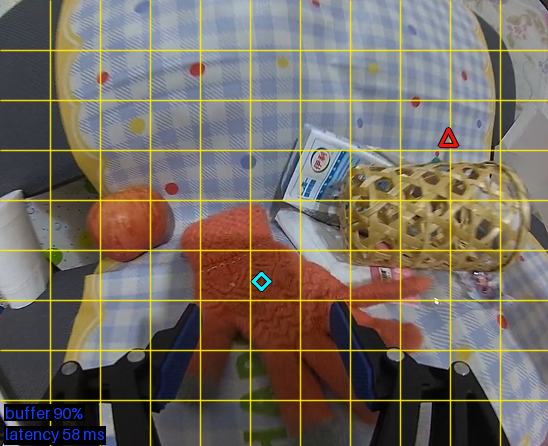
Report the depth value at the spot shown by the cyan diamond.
15.8 cm

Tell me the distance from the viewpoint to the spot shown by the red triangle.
27.5 cm

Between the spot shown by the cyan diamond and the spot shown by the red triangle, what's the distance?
33.2 cm

